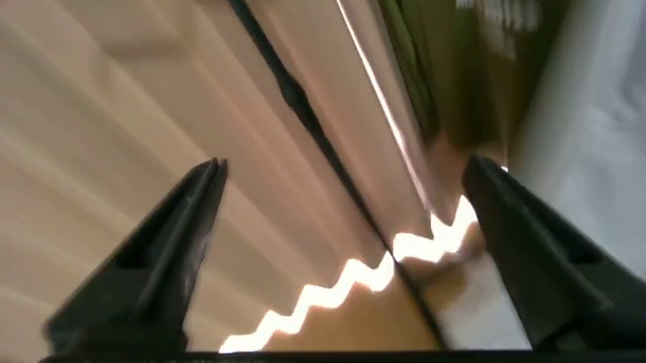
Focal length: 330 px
camera depth of the point at (286, 329) (inches): 43.7
the point at (510, 44) z-depth (inches): 19.3
distance camera to the point at (428, 314) (inches): 37.1
camera proximity the point at (416, 241) vs the point at (169, 67): point at (169, 67)
